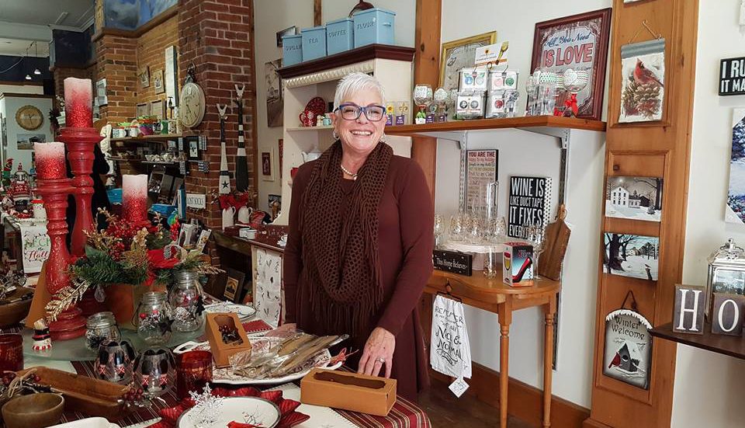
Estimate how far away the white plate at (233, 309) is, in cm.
205.9
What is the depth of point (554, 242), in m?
2.77
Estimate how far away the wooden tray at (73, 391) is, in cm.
125.2
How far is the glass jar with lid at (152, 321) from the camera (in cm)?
168.4
